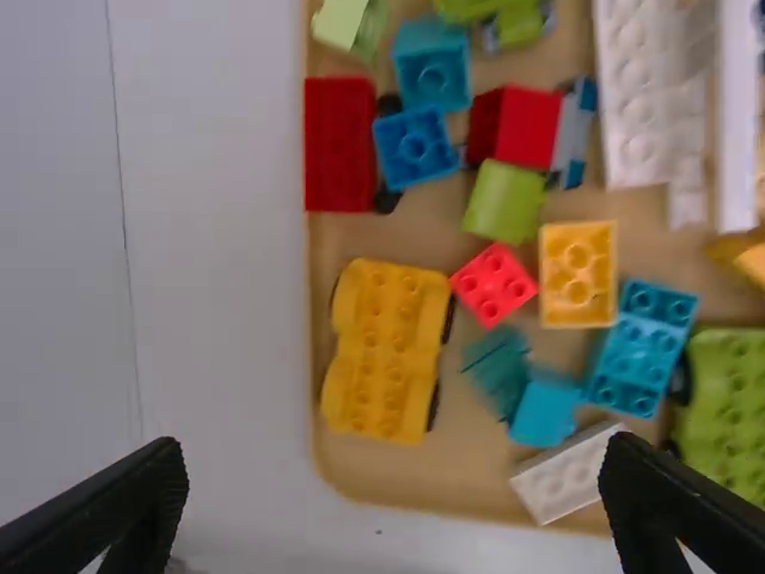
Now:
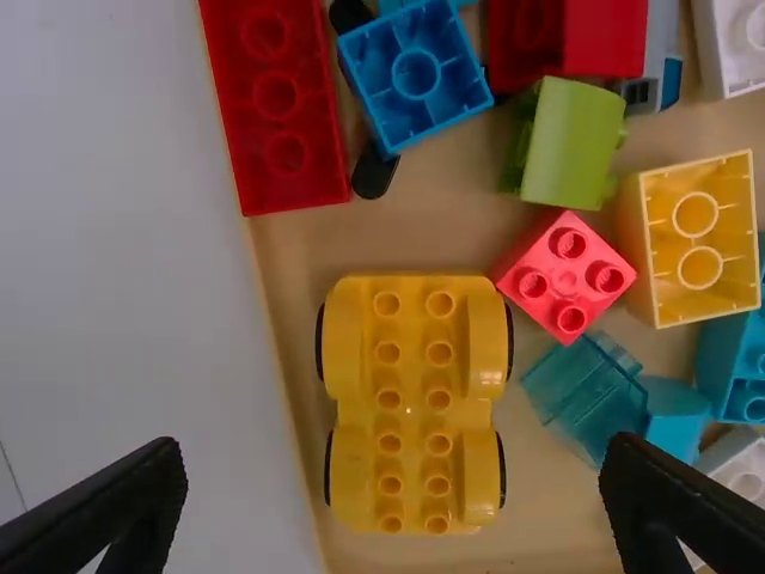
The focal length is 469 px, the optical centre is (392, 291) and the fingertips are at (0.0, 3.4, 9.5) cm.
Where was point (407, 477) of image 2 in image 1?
[373, 395]
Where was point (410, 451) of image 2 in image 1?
[378, 378]
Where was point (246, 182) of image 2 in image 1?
[311, 189]
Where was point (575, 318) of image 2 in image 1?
[493, 310]
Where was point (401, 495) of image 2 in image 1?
[367, 407]
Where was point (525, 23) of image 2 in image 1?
[487, 125]
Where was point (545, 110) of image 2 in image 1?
[484, 179]
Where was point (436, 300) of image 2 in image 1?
[408, 282]
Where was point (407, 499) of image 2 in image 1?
[370, 410]
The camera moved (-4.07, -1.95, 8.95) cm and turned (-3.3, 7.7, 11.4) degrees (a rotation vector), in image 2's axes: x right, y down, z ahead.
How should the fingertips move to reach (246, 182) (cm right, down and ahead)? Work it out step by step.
Match in image 1: (311, 189)
Lens distortion: small
With the camera's turn undone = (311, 189) rotated by (3.3, -7.7, -11.4) degrees = (220, 182)
Parallax in x = 220 - 246 = -26 px
Pixels from centre = 220 - 392 = -172 px
Depth = (focal length * move right - pixels from centre * move ahead) / parallax = (469 * (-4.07) - (-172) * 8.95) / (-26) = (-1908.83 - (-1539.4)) / (-26) = -369.43 / (-26) = 14.2 cm
Right of the camera = (x - centre x) * depth / focal length = (246 - 392) * 14.2 / 469 = -4.4 cm
Down from the camera = (y - centre y) * depth / focal length = (182 - 291) * 14.2 / 469 = -3.3 cm
From the fingertips = (right, down, depth) - fingertips = (-4.4, -3.3, 14.2) - (0.0, 3.4, 9.5) = (-4.4, -6.7, 4.7) cm
Between the fingers? no
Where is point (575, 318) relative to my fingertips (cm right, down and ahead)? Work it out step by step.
Match in image 1: (493, 310)
Lens distortion: small
With the camera's turn undone = (493, 310) rotated by (3.3, -7.7, -11.4) degrees = (428, 269)
Parallax in x = 428 - 575 = -147 px
Pixels from centre = 428 - 392 = 36 px
Depth = (focal length * move right - pixels from centre * move ahead) / parallax = (469 * (-4.07) - 36 * 8.95) / (-147) = (-1908.83 - 322.2) / (-147) = -2231.03 / (-147) = 15.2 cm
Right of the camera = (x - centre x) * depth / focal length = (575 - 392) * 15.2 / 469 = 5.9 cm
Down from the camera = (y - centre y) * depth / focal length = (318 - 291) * 15.2 / 469 = 0.9 cm
From the fingertips = (right, down, depth) - fingertips = (5.9, 0.9, 15.2) - (0.0, 3.4, 9.5) = (5.9, -2.5, 5.7) cm
Between the fingers? no
